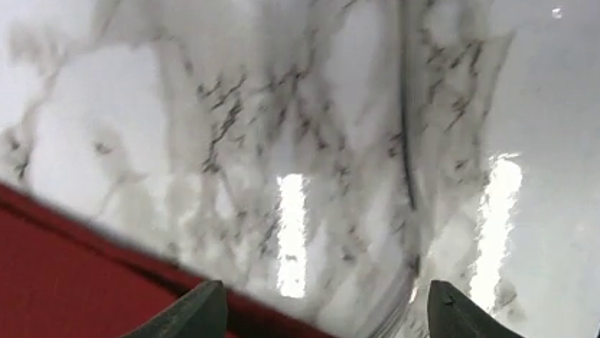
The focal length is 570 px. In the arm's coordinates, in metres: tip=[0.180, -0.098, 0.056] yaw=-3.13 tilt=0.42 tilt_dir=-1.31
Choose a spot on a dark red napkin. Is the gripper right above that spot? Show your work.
Dark red napkin: pixel (3, 291)
Going straight down, the gripper lands at: (344, 220)
Error right in the picture ≈ -0.127 m
Error up in the picture ≈ -0.031 m
Picture right, in the arm's axes = (cos(yaw), sin(yaw)) = (cos(-3.13), sin(-3.13)) = (-1.000, -0.012)
Picture up, in the arm's axes = (-sin(yaw), cos(yaw)) = (0.012, -1.000)
Move = error right × picture right + error up × picture up = -0.127 × (-1.000, -0.012) + (-0.031) × (0.012, -1.000) = (0.127, 0.033) m
New position = tip + move = (0.180, -0.098) + (0.127, 0.033) = (0.307, -0.065) m
Distance to move = √(0.127² + 0.033²) = 0.131 m
Lined up (within 0.02 m)? 0.131 ≥ 0.02, so no
